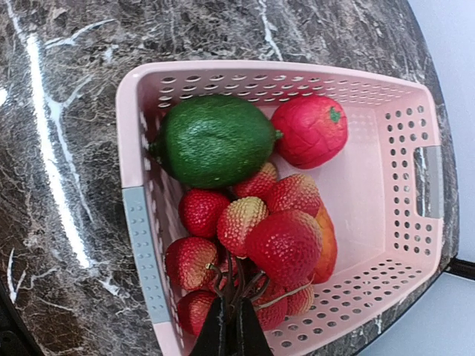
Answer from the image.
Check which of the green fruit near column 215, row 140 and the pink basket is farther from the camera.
The farther one is the pink basket.

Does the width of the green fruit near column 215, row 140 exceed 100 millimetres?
No.

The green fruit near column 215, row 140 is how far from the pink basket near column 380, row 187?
Straight line: 236 millimetres.

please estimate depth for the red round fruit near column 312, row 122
The red round fruit near column 312, row 122 sits about 179 millimetres away.

